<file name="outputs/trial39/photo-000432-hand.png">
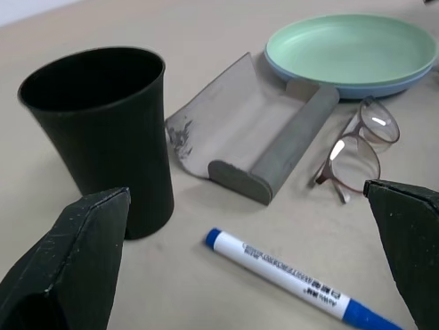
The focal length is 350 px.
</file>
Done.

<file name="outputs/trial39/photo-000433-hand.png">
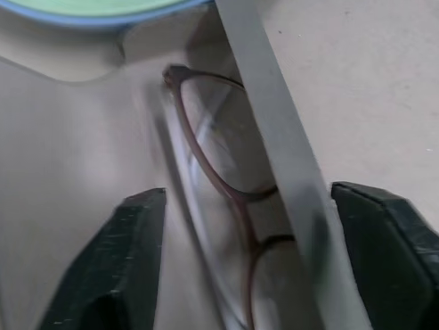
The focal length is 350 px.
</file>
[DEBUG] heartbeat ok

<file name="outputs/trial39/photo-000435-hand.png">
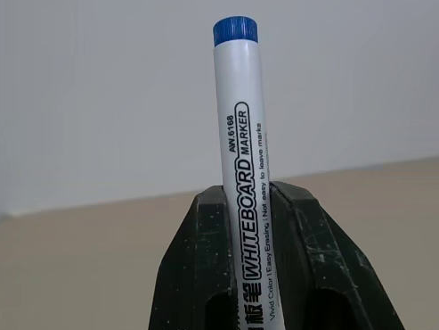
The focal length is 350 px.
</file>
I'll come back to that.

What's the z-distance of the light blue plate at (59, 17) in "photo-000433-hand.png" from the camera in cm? Around 13.9 centimetres
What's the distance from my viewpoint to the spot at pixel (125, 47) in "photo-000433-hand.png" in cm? Around 15.2 centimetres
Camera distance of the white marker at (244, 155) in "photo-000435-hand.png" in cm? Around 9.4 centimetres
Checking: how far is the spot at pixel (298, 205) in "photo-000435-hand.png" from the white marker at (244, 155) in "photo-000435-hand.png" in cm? Around 2.2 centimetres
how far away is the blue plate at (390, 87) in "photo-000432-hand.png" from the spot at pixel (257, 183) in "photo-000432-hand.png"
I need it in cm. Around 18.5 centimetres
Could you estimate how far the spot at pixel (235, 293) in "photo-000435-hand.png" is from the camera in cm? Around 6.2 centimetres
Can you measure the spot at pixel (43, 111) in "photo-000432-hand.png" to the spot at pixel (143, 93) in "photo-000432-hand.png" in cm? Around 4.9 centimetres
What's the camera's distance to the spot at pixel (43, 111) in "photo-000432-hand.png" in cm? Around 16.6 centimetres
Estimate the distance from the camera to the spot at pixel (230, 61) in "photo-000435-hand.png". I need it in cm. Around 9.5 centimetres
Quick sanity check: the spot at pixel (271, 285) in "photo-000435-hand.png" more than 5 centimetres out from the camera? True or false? True
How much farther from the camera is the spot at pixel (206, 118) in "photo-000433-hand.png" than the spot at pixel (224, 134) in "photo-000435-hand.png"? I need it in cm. 5.0 centimetres
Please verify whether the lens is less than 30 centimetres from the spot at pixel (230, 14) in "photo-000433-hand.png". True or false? True
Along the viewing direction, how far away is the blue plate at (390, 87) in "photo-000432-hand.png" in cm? Around 33.8 centimetres
